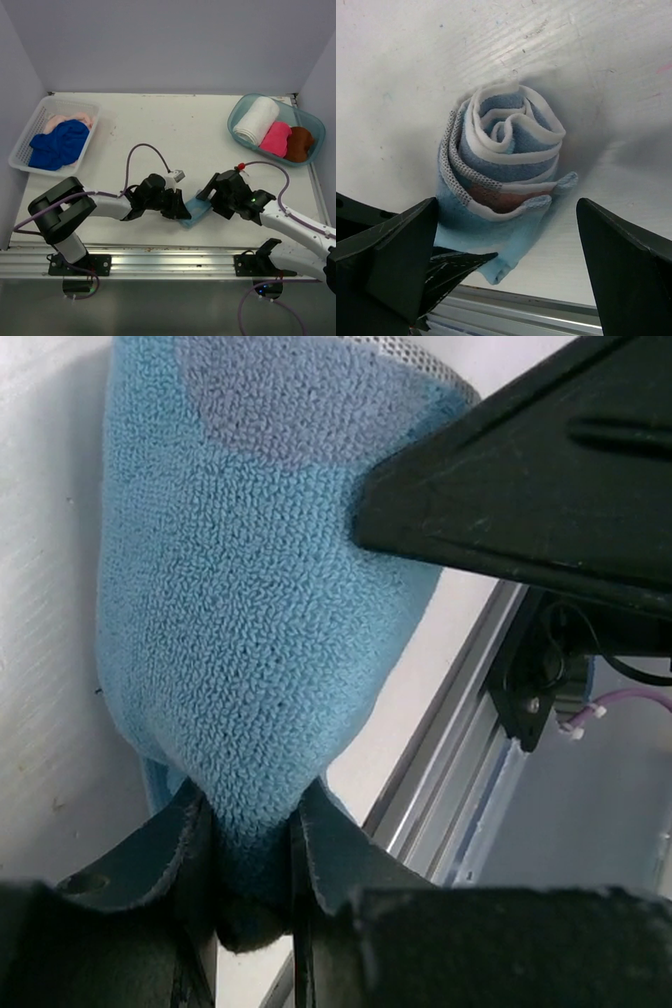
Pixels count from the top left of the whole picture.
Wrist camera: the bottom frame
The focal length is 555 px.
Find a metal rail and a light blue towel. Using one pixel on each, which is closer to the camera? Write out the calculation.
Metal rail: pixel (468, 739), depth ~ 29.8 cm
Light blue towel: pixel (241, 611), depth ~ 10.2 cm
Compare the depths: 10.2 < 29.8
Closer: light blue towel
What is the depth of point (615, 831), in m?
0.531
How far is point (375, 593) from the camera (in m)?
0.104
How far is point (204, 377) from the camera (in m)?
0.099
